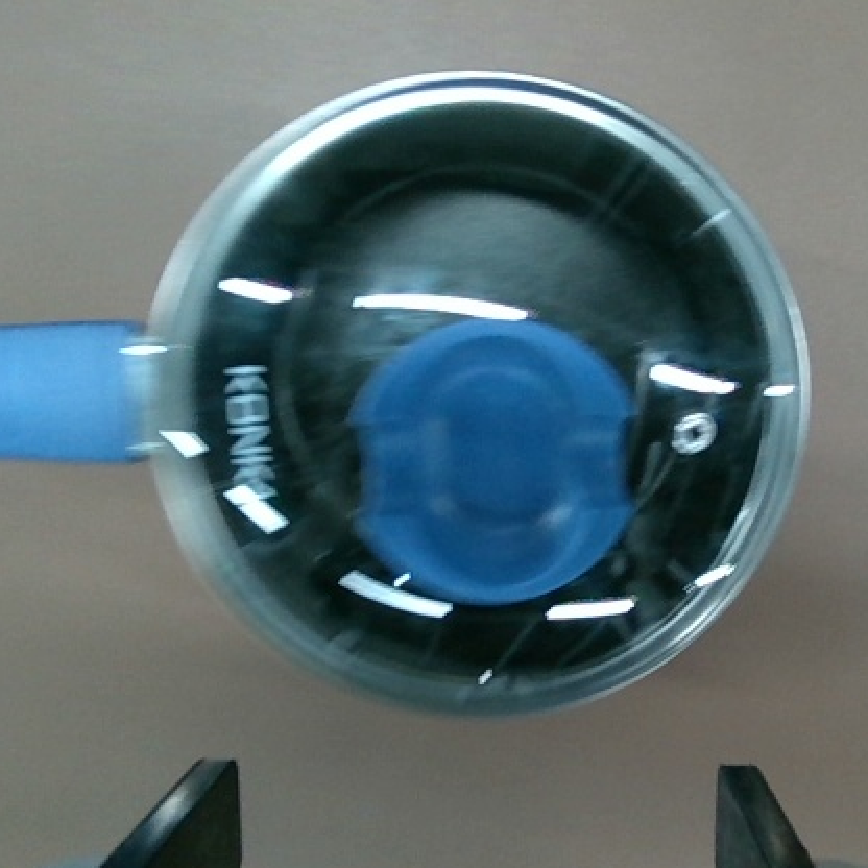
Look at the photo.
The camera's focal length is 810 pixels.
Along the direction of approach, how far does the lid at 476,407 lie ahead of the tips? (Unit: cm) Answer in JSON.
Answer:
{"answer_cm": 1.6}
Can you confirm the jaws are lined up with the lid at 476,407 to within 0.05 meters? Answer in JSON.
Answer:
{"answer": false}
